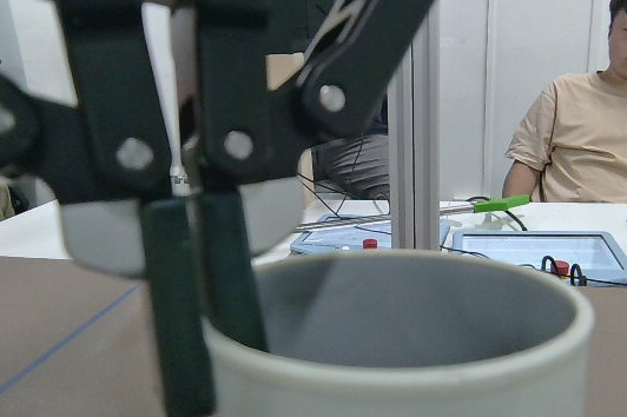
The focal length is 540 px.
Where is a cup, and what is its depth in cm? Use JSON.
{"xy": [416, 371], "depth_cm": 9.4}
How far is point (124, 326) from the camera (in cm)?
68.0
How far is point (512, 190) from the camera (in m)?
1.671
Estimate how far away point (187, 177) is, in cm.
10.5
